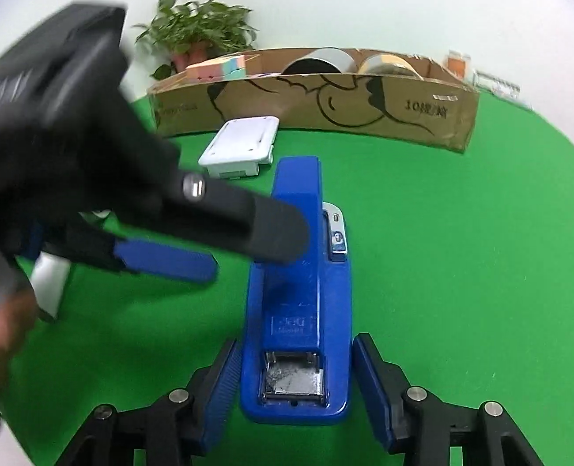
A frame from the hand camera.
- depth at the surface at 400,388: 68 mm.
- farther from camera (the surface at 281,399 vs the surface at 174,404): The surface at 281,399.
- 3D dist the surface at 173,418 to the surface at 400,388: 68 mm.
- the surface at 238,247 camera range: 75 mm.
